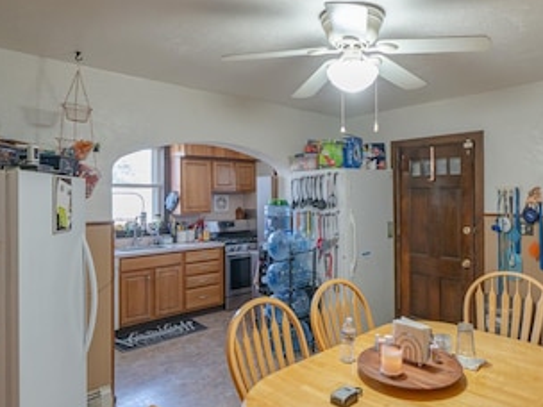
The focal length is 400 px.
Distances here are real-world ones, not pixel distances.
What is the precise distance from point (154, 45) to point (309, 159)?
1893mm

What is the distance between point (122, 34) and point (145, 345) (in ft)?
9.66

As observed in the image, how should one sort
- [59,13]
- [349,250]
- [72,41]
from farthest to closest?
[349,250], [72,41], [59,13]

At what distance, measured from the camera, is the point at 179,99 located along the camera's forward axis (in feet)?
11.3

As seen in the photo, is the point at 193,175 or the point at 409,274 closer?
the point at 409,274

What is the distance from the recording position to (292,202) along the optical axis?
422 centimetres

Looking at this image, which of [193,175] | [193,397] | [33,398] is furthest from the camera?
[193,175]

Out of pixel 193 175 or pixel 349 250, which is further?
pixel 193 175

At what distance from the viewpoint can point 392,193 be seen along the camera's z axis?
13.5 ft

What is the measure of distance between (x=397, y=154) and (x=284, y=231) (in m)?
1.45

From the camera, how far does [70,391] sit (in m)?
2.15

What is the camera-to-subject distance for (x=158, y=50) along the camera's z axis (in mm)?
2625

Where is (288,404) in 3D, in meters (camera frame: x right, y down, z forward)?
(0.08, 0.70, 1.43)

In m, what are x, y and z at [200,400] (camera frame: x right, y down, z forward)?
(-0.45, 1.39, 2.98)

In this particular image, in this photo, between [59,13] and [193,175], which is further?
[193,175]

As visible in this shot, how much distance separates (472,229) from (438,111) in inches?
47.1

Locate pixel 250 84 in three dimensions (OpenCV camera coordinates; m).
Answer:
(-0.12, -1.00, 3.33)

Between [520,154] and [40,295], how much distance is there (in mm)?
3457

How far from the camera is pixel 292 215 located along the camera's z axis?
418cm

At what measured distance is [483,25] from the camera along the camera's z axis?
1988mm

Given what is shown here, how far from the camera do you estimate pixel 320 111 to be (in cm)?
434

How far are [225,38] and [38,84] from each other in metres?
1.38

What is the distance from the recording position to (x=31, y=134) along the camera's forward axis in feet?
9.40
